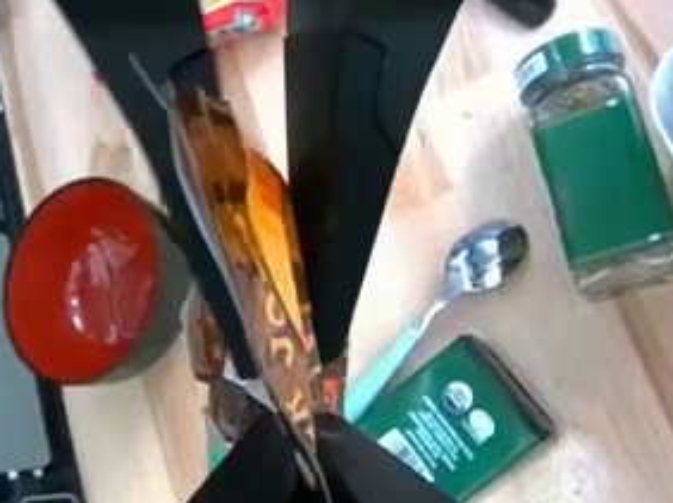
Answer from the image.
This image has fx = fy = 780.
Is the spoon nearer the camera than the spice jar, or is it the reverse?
It looks like the spice jar is nearer.
